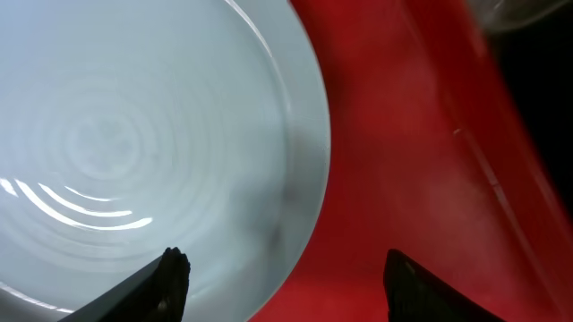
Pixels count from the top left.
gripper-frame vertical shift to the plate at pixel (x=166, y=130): up: 1.2 in
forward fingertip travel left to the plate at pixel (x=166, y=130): 1.8 in
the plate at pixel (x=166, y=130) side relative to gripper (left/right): left
